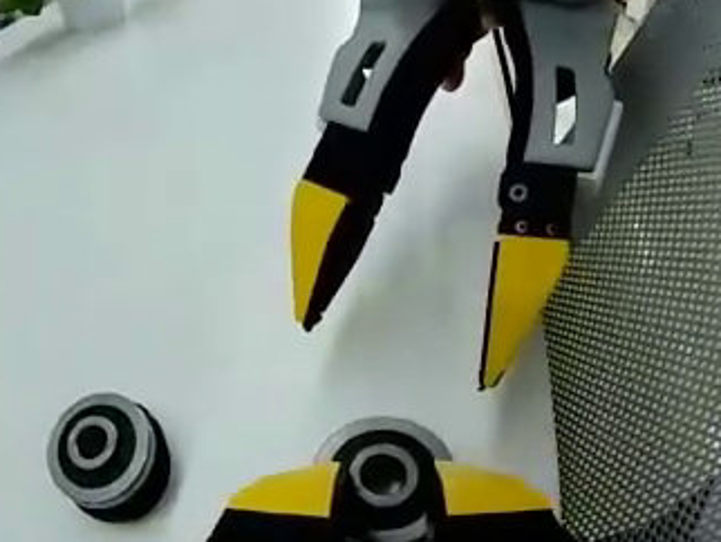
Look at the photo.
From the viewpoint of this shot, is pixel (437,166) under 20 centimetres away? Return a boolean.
False
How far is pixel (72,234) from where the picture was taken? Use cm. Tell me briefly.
The estimated depth of pixel (72,234) from the camera is 23.7 centimetres.
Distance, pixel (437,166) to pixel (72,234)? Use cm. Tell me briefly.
The direct distance between pixel (437,166) and pixel (72,234) works out to 21.7 centimetres.
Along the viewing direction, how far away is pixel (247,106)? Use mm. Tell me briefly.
Pixel (247,106) is at a depth of 335 millimetres.
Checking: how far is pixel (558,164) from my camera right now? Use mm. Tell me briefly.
From the viewpoint of this photo, pixel (558,164) is 130 millimetres away.
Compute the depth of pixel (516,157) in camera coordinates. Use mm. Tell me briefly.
The camera sees pixel (516,157) at a depth of 136 millimetres.
